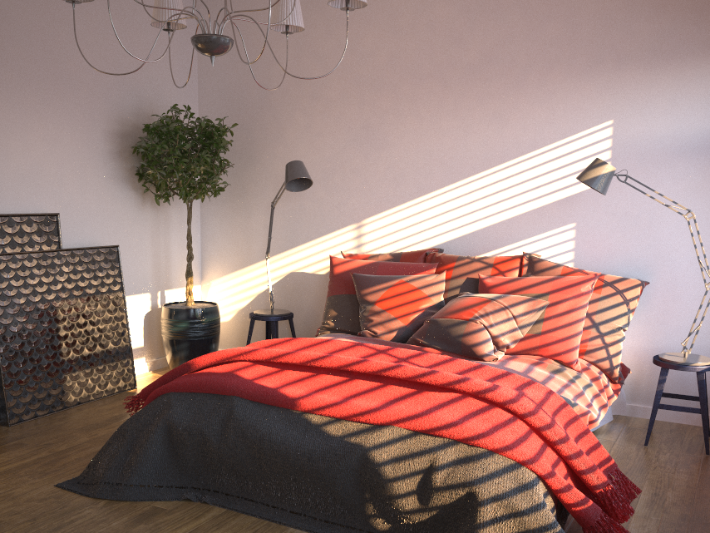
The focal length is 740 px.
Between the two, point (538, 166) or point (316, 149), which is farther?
point (316, 149)

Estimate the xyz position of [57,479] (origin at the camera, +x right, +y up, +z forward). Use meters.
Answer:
(-1.44, -1.03, 3.55)

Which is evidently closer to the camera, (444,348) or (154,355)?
(444,348)

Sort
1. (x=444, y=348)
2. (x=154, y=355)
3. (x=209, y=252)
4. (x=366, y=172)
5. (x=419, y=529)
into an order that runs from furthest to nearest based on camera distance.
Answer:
1. (x=209, y=252)
2. (x=154, y=355)
3. (x=366, y=172)
4. (x=444, y=348)
5. (x=419, y=529)

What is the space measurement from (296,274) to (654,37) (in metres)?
3.00

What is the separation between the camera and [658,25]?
4427 mm

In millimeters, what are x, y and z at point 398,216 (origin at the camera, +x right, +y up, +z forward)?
(316, 359, 5334)

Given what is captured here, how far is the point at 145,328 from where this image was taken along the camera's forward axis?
570 centimetres

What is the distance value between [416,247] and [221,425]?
2420 mm

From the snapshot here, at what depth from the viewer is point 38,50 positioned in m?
4.77

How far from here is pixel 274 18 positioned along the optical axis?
11.2 feet

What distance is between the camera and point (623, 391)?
4.57m

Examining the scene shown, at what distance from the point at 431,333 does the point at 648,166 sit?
1.73 metres

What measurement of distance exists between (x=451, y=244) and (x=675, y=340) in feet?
5.21

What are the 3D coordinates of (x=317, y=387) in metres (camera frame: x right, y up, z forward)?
(-0.17, -0.55, 3.32)

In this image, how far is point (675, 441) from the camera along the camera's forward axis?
4159 millimetres

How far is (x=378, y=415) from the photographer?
300 cm

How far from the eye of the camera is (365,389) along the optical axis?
324cm

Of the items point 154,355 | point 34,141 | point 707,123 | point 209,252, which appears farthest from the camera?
point 209,252

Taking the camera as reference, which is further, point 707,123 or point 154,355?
point 154,355

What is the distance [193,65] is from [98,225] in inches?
64.2

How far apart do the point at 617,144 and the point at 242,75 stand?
2.93 meters

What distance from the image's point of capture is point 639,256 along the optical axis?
457cm
